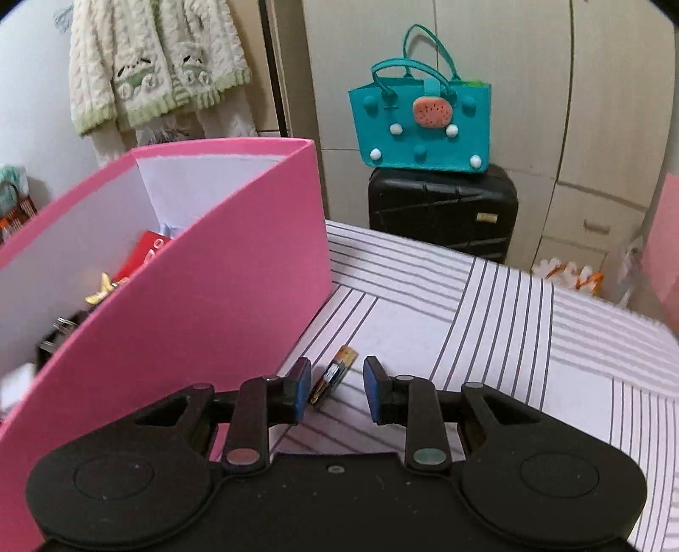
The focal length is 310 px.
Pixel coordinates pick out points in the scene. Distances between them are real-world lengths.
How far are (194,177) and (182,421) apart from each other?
0.209 metres

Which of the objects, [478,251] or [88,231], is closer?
[88,231]

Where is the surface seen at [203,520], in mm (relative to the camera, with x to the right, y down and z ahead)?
(-22, 37, 39)

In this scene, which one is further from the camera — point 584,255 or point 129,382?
point 584,255

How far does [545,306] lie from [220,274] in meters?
0.224

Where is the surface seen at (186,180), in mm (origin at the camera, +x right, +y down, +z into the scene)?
(-122, -93, 226)

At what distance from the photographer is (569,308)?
0.200 metres

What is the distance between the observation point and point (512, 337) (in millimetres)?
190

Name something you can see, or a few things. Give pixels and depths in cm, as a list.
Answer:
- teal bag (420,123): 57.4 cm
- black suitcase (441,212): 67.2 cm
- striped cloth (488,319): 20.3 cm
- small battery (333,376): 18.5 cm
- box (191,297): 10.9 cm

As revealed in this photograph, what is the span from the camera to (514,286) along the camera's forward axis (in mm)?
222

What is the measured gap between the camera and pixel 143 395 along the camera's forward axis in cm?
9.5

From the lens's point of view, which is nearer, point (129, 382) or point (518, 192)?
point (129, 382)

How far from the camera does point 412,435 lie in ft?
0.209

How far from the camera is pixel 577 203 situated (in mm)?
696

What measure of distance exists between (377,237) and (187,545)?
0.269 meters

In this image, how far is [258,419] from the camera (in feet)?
0.235

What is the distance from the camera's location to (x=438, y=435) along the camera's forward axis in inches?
2.50

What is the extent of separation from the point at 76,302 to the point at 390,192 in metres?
0.640
